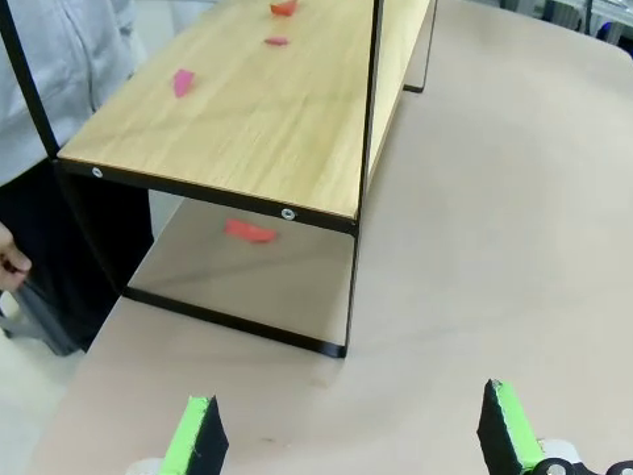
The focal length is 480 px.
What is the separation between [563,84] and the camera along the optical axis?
0.650 meters

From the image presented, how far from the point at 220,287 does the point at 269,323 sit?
0.055 meters

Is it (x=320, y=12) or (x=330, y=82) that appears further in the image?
(x=320, y=12)

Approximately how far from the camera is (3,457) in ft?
3.330

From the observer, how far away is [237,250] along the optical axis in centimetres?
43.1

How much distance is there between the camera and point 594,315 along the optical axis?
39.0 centimetres

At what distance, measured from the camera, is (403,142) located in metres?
0.535

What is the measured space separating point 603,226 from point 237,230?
0.392 m

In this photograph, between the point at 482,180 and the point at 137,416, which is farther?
the point at 482,180

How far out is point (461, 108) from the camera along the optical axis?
585mm

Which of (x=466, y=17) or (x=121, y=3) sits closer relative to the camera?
(x=121, y=3)

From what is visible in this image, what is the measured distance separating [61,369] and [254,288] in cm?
109.7

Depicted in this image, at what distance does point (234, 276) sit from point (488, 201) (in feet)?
0.886

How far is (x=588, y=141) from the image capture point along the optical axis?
0.559m

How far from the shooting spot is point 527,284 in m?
0.412

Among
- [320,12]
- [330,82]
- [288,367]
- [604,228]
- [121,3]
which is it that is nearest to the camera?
[330,82]

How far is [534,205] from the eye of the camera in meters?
0.477

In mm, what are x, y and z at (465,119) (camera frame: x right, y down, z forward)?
(187, -150, 570)

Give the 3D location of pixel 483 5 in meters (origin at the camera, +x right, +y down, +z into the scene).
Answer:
(0.324, -0.453, 0.815)

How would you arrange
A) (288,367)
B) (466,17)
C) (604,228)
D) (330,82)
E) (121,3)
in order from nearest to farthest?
(330,82) < (288,367) < (604,228) < (121,3) < (466,17)

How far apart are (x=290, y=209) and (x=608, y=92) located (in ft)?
2.210

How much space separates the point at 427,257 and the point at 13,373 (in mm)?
1307

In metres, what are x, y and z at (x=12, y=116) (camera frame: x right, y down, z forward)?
(-0.354, -0.145, 0.466)
